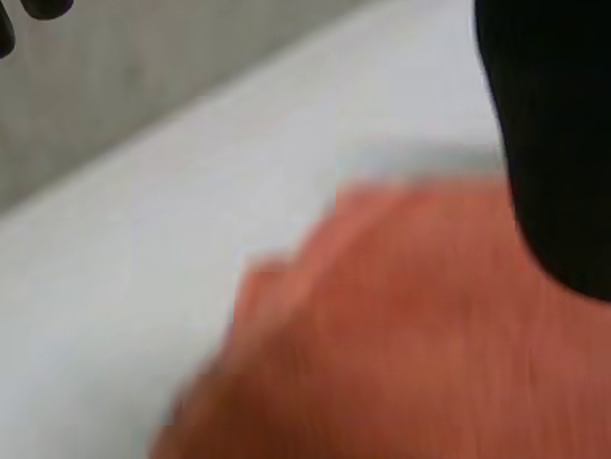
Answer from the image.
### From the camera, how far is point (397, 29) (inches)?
About 28.4 in.

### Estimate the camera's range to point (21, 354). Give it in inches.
About 14.6 in.

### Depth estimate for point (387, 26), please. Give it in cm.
About 74.8 cm.

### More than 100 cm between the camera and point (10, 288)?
No.

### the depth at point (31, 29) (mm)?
About 615 mm.

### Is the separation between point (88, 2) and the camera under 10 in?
No.

